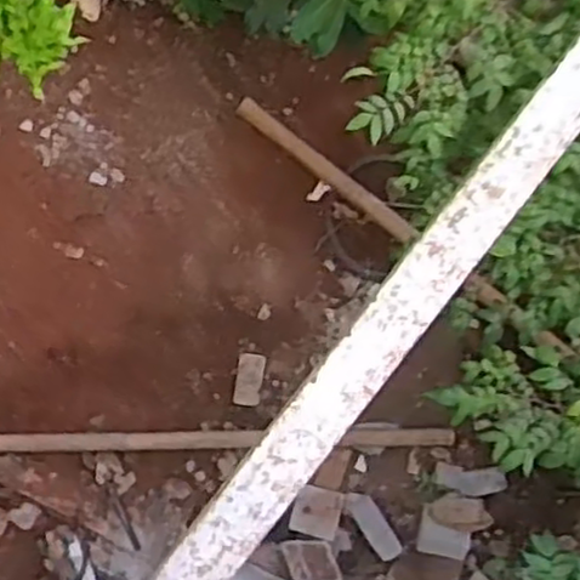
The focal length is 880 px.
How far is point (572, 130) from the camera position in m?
0.537

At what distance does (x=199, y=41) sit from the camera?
2609mm

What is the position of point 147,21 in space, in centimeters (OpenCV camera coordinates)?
(-41.6, -76.8, 264.7)

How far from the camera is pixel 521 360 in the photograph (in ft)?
5.145

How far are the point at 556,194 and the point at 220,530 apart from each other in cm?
150.7

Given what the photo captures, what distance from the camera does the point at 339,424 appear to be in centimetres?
49.4

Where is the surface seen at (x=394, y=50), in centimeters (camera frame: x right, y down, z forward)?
(18.5, -42.2, 165.2)

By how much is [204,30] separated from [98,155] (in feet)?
1.897

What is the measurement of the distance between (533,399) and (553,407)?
3.9cm

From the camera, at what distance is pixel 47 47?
1.967m

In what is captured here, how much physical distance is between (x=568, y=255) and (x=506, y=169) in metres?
1.361

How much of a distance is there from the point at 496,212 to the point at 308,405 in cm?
15.6

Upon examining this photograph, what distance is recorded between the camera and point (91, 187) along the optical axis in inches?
113.22

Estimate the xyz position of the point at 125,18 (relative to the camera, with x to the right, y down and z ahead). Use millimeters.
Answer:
(-481, -778, 2654)

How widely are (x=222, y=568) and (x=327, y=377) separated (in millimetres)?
123

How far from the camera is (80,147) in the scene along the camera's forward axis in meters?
2.812

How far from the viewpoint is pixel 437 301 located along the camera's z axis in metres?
0.513

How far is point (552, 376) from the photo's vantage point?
5.352 feet
